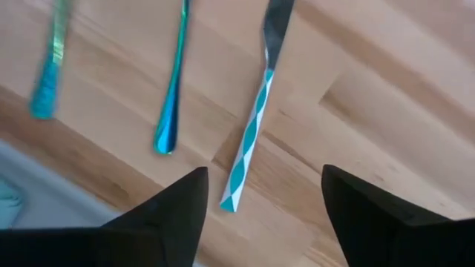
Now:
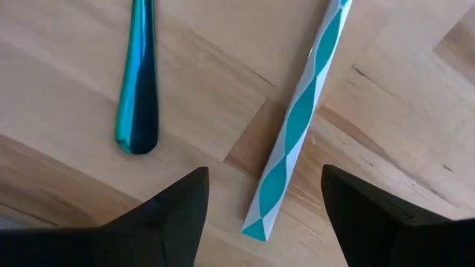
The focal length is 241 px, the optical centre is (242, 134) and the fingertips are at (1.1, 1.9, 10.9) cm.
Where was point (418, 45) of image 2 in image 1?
[310, 101]
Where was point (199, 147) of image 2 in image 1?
[197, 152]
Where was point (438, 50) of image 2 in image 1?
[321, 103]
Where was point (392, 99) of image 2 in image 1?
[302, 128]
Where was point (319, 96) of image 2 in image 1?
[262, 124]
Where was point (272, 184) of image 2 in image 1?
[237, 175]
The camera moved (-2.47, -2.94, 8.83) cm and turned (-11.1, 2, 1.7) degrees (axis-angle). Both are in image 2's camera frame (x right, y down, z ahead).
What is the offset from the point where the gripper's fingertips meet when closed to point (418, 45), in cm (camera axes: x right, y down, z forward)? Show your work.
Match in image 1: (310, 101)
Lens distortion: small
With the camera's turn undone = (310, 101) rotated by (11.1, -2, -1.7) degrees = (302, 50)
Disparity in x = 302 − 418 = -116 px
Pixels from centre = 302 − 242 = 60 px
Depth = (focal length × move right − pixels from centre × move ahead) ÷ disparity = (241 × (-2.47) − 60 × 8.83) ÷ (-116) = (-595.27 − 529.8) ÷ (-116) = -1125.07 ÷ (-116) = 9.7 cm
Right of the camera = (x − centre x) × depth ÷ focal length = (418 − 242) × 9.7 ÷ 241 = 7.1 cm
Down from the camera = (y − centre y) × depth ÷ focal length = (45 − 134) × 9.7 ÷ 241 = -3.6 cm
From the fingertips = (right, down, depth) − fingertips = (7.1, -3.6, 9.7) − (1.1, 1.9, 10.9) = (6.0, -5.5, -1.2) cm
Between the fingers? no
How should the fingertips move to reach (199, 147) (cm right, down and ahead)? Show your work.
Match in image 1: (197, 152)
Lens distortion: small
With the camera's turn undone = (197, 152) rotated by (11.1, -2, -1.7) degrees = (188, 107)
Disparity in y = 107 − 147 = -40 px
Pixels from centre = 107 − 134 = -27 px
Depth = (focal length × move down − pixels from centre × move ahead) ÷ disparity = (241 × (-2.94) − (-27) × 8.83) ÷ (-40) = (-708.54 − (-238.41)) ÷ (-40) = -470.13 ÷ (-40) = 11.8 cm
Right of the camera = (x − centre x) × depth ÷ focal length = (199 − 242) × 11.8 ÷ 241 = -2.1 cm
Down from the camera = (y − centre y) × depth ÷ focal length = (147 − 134) × 11.8 ÷ 241 = 0.6 cm
From the fingertips = (right, down, depth) − fingertips = (-2.1, 0.6, 11.8) − (1.1, 1.9, 10.9) = (-3.2, -1.3, 0.9) cm
Between the fingers? maybe
